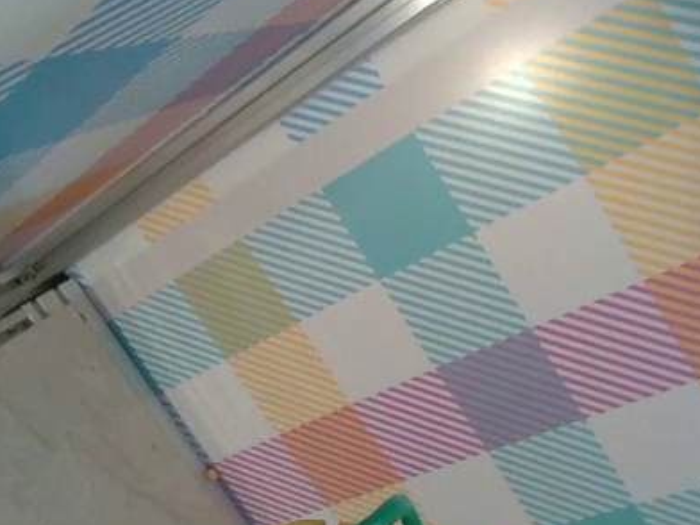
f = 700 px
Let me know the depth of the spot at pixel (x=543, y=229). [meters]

The camera is 0.513 meters from the spot at pixel (x=543, y=229).

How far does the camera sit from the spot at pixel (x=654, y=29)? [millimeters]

449 millimeters or so.

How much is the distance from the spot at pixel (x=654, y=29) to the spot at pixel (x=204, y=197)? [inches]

Close to 14.0 inches.

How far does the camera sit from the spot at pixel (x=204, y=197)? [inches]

Roughly 23.3 inches.

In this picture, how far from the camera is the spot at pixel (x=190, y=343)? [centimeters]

It's about 64.9 centimeters away.

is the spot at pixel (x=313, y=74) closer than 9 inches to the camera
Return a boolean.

False

